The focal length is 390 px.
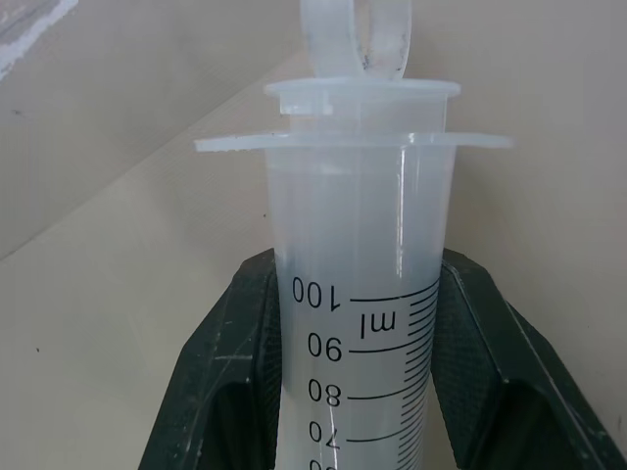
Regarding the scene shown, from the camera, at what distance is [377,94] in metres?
0.07

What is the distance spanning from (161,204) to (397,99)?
0.07 meters

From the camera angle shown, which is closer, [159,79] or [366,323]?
[366,323]

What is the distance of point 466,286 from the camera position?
74mm

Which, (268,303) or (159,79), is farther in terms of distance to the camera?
(159,79)

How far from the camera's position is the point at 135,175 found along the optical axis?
105 mm

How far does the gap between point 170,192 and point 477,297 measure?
79mm

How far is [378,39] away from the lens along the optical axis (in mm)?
75

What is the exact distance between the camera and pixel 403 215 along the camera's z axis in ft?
0.23

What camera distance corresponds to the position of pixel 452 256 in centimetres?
8.3

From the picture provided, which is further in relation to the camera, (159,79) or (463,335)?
(159,79)

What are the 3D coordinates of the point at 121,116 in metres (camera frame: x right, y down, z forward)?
(-0.052, -0.032, 0.104)

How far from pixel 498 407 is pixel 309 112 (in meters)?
0.06

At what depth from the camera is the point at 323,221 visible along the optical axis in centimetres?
7.0

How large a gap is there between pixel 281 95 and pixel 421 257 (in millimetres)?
41

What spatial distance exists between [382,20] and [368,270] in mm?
49

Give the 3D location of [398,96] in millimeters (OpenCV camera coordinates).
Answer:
(15, -25, 69)

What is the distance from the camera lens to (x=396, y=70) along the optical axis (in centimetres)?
7.6

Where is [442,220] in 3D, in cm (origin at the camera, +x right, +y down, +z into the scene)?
(2.5, -0.3, 7.5)

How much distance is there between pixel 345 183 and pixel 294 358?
0.04 meters

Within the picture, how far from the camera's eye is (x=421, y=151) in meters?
0.07
